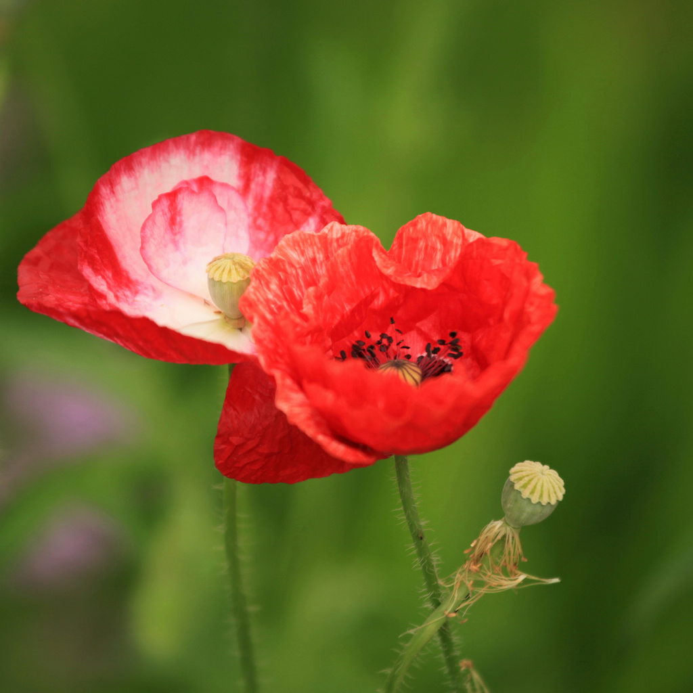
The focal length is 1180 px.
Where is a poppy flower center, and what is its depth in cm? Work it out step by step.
Pixel: (401, 356)
Endpoints: (342, 350), (457, 359)
Span in the image = √((457 − 342)² + (359 − 350)²) = 115 px
Physical span ≈ 2.2 cm
Depth = focal length × physical span / span in the image = 1180 × 2.2 / 115 = 22.6 cm
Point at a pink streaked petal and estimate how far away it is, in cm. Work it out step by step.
Pixel: (164, 172)
Endpoints: (81, 238), (301, 172)
Span in the image = √((301 − 81)² + (238 − 172)²) = 230 px
Physical span ≈ 4.6 cm
Depth = focal length × physical span / span in the image = 1180 × 4.6 / 230 = 23.6 cm
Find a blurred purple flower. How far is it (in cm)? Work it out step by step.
Pixel: (70, 551)
Endpoints: (9, 583), (118, 526)
Span in the image = √((118 − 9)² + (583 − 526)²) = 123 px
Physical span ≈ 3.4 cm
Depth = focal length × physical span / span in the image = 1180 × 3.4 / 123 = 32.6 cm
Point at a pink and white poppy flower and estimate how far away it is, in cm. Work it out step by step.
Pixel: (170, 243)
Endpoints: (46, 313), (298, 169)
Span in the image = √((298 − 46)² + (313 − 169)²) = 290 px
Physical span ≈ 5.8 cm
Depth = focal length × physical span / span in the image = 1180 × 5.8 / 290 = 23.6 cm
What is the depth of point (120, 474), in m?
0.32
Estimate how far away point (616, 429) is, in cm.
33.0
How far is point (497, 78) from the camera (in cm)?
36.2
